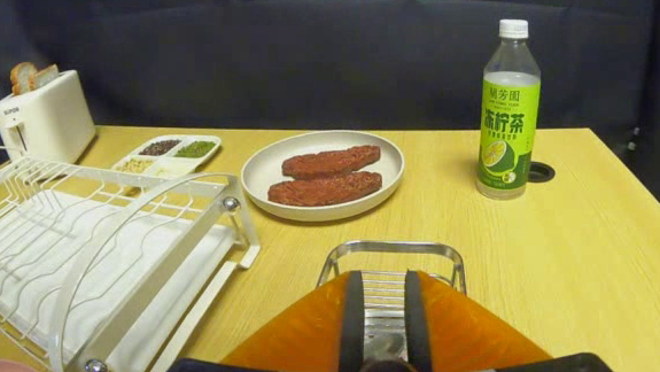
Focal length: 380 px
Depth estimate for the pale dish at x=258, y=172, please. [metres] around 0.488 metres
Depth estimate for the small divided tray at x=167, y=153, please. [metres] around 0.569 metres
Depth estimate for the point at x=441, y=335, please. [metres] around 0.102 metres
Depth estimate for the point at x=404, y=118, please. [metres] around 0.653 metres
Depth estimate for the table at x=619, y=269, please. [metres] around 0.252 metres
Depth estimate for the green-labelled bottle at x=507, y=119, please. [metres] around 0.335 metres
